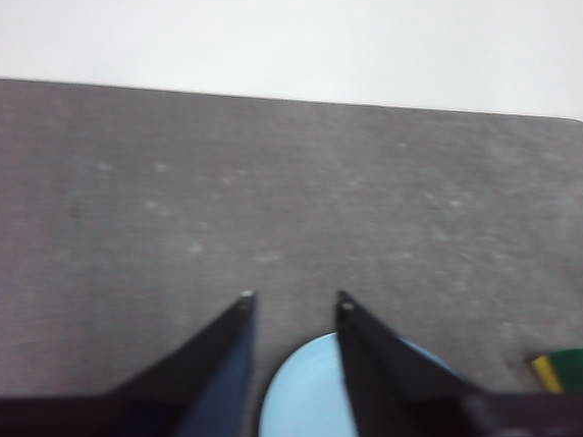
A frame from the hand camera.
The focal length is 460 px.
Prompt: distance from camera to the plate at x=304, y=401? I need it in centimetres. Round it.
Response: 39 centimetres

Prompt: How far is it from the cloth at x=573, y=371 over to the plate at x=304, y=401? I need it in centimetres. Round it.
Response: 27 centimetres

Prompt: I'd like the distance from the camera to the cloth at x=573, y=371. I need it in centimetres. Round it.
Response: 45 centimetres

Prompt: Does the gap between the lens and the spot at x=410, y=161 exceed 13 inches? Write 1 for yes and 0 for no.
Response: 1

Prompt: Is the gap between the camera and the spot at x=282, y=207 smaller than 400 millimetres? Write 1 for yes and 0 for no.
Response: 0

